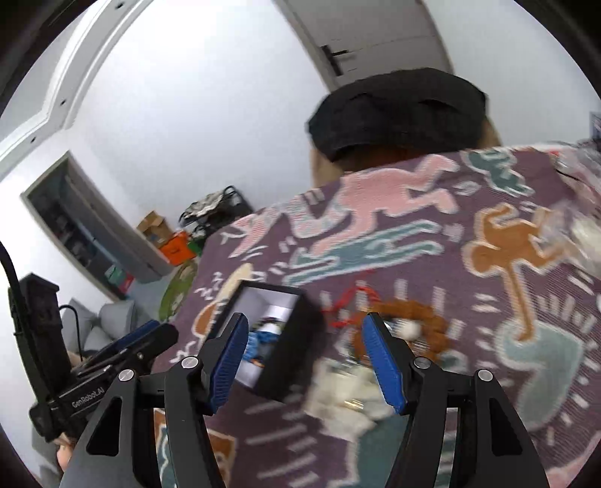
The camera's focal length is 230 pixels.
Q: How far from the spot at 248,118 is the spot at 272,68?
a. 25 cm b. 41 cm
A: b
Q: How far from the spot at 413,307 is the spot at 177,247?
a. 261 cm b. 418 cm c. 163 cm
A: a
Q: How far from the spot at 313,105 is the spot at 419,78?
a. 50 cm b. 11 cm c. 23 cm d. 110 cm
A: d
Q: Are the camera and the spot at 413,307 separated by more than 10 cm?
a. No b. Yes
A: b
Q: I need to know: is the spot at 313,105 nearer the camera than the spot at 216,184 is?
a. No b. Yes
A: b
